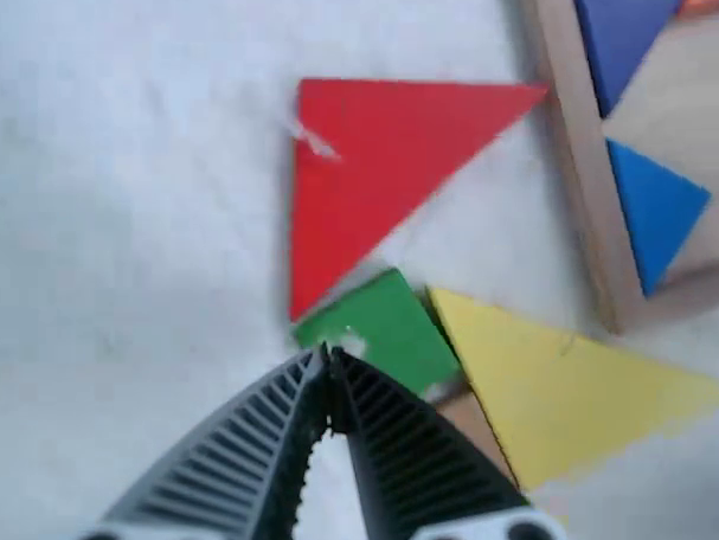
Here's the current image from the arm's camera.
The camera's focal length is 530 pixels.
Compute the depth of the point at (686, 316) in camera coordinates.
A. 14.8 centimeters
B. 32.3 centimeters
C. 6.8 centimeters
A. 14.8 centimeters
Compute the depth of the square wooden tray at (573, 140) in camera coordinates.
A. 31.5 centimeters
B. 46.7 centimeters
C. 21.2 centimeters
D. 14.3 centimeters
D. 14.3 centimeters
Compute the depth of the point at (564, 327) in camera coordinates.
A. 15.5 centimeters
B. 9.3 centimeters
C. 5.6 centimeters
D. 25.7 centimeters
A. 15.5 centimeters
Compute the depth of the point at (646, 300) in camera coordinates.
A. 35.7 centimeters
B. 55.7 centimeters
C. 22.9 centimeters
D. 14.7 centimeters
D. 14.7 centimeters
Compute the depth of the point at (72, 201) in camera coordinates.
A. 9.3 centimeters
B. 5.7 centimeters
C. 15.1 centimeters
C. 15.1 centimeters
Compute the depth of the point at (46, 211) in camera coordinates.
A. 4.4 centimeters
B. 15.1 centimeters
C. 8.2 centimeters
B. 15.1 centimeters
